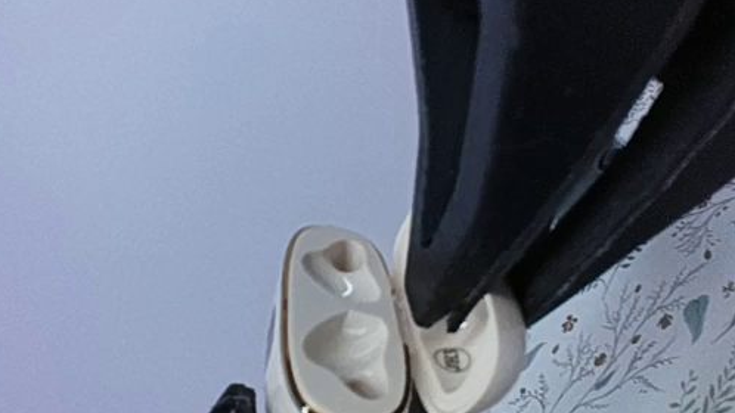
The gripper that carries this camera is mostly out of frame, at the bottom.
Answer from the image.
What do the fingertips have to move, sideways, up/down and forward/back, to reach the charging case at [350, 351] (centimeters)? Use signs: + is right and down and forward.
(+0.3, -1.8, -0.1)
